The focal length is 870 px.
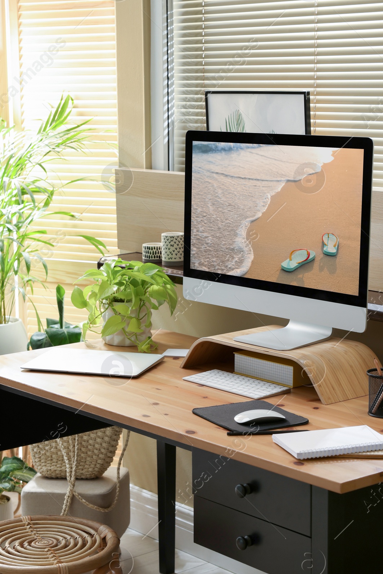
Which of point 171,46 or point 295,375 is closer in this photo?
point 295,375

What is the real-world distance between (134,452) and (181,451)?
0.27 meters

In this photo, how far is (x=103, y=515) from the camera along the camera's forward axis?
9.41 ft

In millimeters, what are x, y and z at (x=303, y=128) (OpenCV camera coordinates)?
(333, -469, 2568)

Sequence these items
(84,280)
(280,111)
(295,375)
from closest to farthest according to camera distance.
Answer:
(295,375) < (280,111) < (84,280)

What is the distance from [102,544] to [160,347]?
0.73 m

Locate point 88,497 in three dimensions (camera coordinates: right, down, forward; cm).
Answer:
(-33, 68, 284)

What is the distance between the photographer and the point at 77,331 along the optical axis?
300 centimetres

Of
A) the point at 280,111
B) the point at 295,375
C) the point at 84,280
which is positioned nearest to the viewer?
the point at 295,375

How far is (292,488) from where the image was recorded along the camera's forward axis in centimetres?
166

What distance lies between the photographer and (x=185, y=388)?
2.17 m

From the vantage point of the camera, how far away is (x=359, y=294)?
2.01 metres

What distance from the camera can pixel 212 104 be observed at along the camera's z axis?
9.47 ft

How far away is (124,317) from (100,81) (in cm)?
125

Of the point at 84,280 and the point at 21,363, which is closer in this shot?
the point at 21,363

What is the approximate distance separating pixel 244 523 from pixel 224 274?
2.55 ft

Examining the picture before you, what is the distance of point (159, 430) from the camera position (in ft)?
6.07

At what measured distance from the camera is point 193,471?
1.80 meters

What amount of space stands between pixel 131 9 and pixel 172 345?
129 centimetres

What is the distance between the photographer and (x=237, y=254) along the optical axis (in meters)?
2.31

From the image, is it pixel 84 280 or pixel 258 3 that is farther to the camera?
pixel 84 280

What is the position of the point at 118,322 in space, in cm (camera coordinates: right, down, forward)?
(-21, 10, 250)

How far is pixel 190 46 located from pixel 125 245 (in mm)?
753
